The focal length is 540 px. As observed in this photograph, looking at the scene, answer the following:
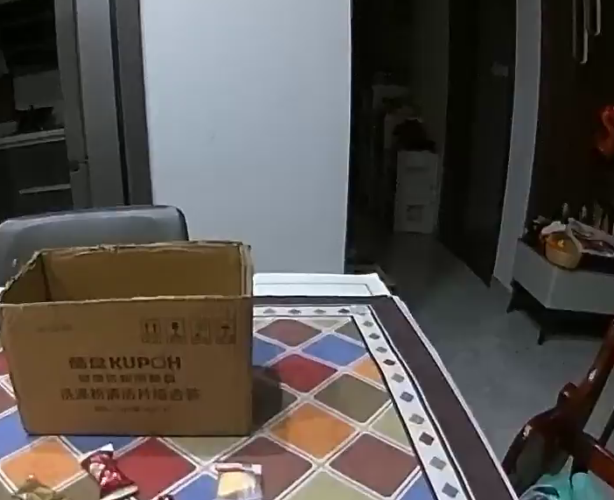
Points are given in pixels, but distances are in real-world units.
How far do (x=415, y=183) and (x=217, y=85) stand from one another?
2.460 meters

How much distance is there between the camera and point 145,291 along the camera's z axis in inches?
23.04

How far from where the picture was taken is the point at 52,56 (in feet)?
11.208

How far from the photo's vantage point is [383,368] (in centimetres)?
64.2

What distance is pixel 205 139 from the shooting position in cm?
158.0

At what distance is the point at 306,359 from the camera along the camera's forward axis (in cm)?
65.4

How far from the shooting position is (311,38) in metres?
1.532

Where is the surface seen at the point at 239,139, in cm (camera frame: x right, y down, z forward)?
(-19.0, -33.5, 159.7)

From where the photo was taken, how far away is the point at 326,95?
1.593 m

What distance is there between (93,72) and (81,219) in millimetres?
932

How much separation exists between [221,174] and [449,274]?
1.936 m

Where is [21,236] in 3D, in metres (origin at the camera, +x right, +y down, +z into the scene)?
(-0.510, -0.047, 0.891)

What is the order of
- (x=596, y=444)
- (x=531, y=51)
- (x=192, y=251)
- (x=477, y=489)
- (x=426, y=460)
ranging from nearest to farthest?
1. (x=477, y=489)
2. (x=426, y=460)
3. (x=192, y=251)
4. (x=596, y=444)
5. (x=531, y=51)

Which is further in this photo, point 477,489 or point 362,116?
point 362,116

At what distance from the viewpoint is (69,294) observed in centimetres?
57.4

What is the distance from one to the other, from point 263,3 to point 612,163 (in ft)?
6.471

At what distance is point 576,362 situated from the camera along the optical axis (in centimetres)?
226.8

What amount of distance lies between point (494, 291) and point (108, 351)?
282.0 centimetres

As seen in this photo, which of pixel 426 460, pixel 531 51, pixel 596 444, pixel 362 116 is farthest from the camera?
pixel 362 116

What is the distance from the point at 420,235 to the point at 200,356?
3537mm

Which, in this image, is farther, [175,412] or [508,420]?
[508,420]

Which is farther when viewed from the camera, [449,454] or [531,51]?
[531,51]

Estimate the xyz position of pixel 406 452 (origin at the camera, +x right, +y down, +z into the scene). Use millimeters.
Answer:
(101, 189, 493)
